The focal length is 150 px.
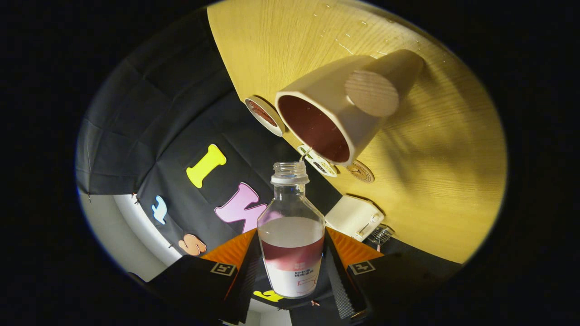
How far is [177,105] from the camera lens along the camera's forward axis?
1.970 ft

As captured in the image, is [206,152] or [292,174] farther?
[206,152]

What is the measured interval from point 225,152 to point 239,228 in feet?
1.66

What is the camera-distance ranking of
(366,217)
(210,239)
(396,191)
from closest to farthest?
(396,191), (366,217), (210,239)

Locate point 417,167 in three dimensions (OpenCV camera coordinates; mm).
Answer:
(206, -2, 187)

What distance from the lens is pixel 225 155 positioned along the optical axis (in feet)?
2.54

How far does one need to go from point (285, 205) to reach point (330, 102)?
0.09 meters

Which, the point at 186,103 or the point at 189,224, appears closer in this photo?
the point at 186,103

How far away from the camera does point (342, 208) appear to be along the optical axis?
0.52 metres

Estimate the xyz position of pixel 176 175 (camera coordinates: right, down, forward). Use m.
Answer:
(-0.787, 0.050, 0.761)

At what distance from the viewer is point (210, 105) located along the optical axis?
31.05 inches

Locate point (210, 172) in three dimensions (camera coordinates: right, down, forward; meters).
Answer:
(-0.489, 0.022, 0.767)

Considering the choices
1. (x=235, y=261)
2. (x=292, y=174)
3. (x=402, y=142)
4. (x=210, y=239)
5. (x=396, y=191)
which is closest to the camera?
(x=235, y=261)

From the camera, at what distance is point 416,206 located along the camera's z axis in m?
0.26

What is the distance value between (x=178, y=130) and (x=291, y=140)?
0.81 metres

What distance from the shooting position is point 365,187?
1.395 feet

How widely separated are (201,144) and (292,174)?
0.89 metres

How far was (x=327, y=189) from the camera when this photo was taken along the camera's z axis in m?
0.78

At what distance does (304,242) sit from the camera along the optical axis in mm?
103

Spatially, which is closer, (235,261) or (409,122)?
(235,261)

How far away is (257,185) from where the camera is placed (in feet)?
2.51

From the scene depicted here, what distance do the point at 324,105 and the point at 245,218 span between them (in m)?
0.82

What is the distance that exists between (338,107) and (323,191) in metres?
0.74
